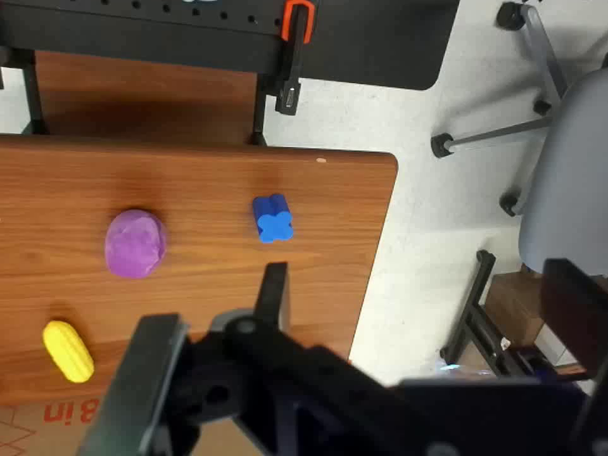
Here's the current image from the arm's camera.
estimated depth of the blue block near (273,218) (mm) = 471
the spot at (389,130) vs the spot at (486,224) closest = spot at (389,130)
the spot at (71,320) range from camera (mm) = 541
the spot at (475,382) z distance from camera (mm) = 95
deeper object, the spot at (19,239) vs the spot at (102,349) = spot at (102,349)
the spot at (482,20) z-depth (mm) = 1130
